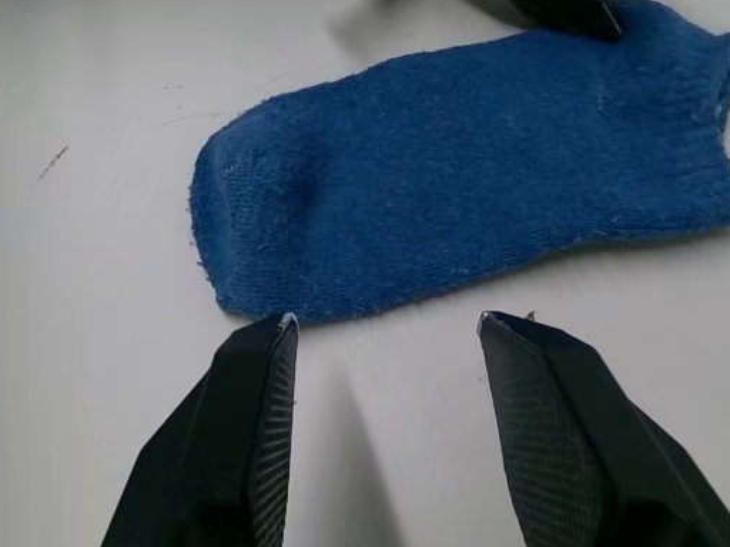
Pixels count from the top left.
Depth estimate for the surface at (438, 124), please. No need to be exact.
Approximately 16 cm.

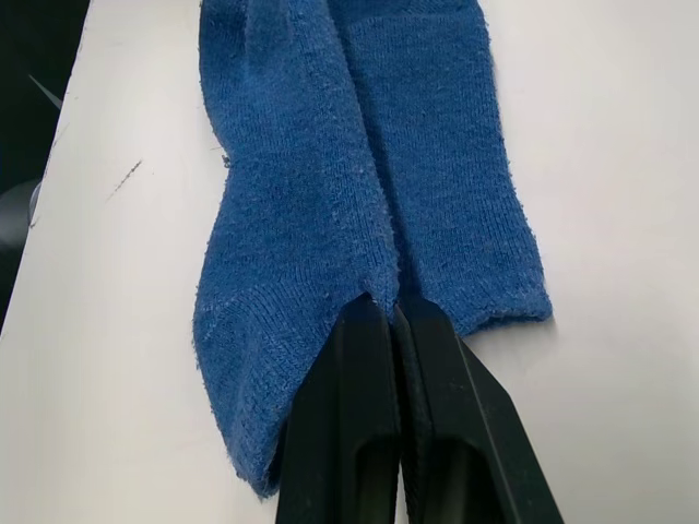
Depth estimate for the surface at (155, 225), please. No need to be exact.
Approximately 16 cm.

